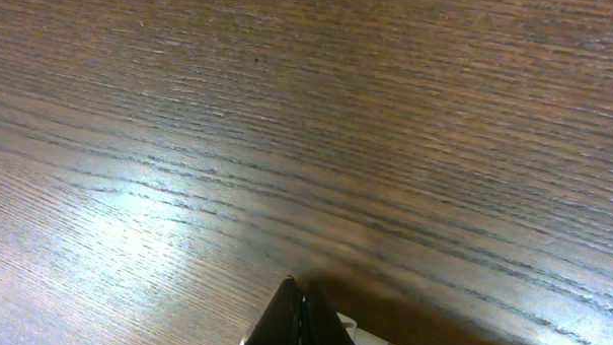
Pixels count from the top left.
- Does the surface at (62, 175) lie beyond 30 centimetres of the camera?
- no
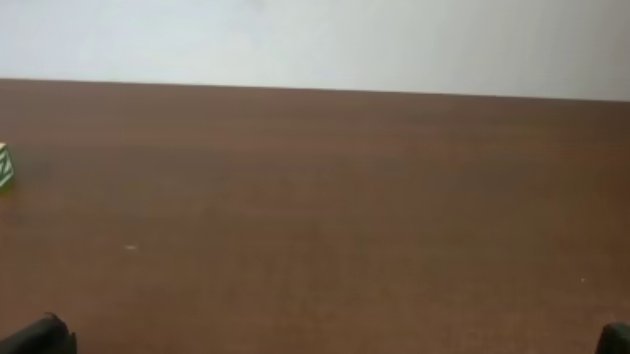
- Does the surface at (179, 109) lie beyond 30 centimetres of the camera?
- yes
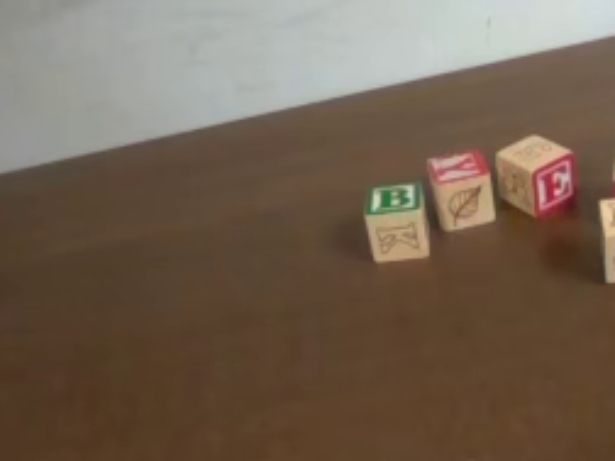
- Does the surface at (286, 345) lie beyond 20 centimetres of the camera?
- yes
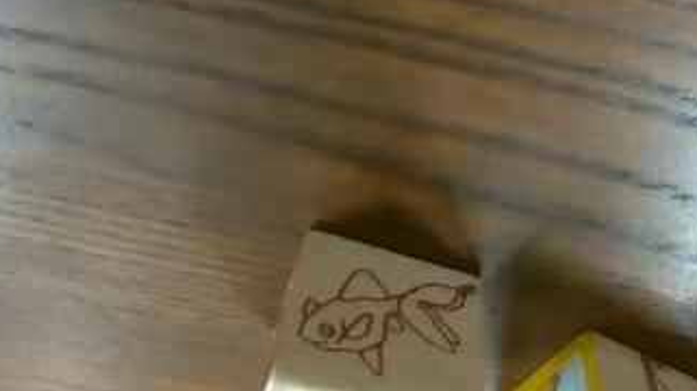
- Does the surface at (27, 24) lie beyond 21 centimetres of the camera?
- no
